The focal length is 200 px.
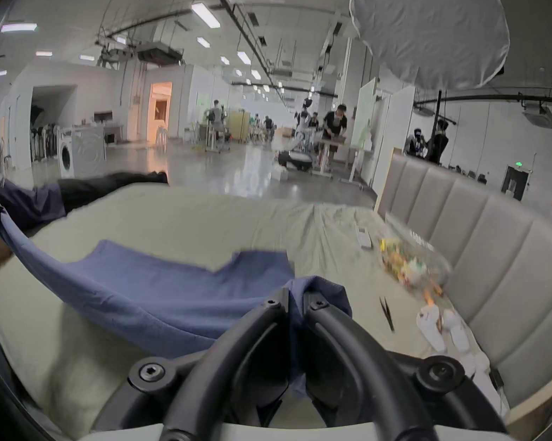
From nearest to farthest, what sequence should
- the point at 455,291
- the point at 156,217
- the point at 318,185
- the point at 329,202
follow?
the point at 455,291, the point at 156,217, the point at 329,202, the point at 318,185

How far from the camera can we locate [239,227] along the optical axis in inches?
29.39

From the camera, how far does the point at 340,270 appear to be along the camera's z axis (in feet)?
1.87

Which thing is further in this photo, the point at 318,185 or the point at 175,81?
the point at 175,81

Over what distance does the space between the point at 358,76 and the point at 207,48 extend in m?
5.54

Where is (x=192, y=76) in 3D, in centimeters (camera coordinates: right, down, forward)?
(-306.3, -484.9, 535.7)

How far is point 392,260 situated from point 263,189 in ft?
7.82

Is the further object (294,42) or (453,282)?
(294,42)

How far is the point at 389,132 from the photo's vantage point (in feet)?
8.43

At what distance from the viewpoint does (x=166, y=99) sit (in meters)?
5.70

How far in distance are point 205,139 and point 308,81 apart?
445.3 cm

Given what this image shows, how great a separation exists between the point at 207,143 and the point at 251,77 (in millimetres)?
3354

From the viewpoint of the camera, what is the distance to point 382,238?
27.80 inches

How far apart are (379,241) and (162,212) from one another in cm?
90.5

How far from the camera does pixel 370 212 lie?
1011 mm

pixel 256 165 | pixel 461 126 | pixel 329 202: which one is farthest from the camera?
pixel 461 126

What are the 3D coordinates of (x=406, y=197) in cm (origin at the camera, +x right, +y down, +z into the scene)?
(55.9, -9.3, 73.0)

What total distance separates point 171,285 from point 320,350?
47.5 centimetres

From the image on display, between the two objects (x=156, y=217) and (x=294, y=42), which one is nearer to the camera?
(x=156, y=217)

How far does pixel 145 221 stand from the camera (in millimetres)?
687

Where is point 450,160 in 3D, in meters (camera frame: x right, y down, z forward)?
(6.615, -2.208, 5.399)

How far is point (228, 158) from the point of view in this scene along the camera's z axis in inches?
176.86

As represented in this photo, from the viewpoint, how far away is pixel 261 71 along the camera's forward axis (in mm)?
6267
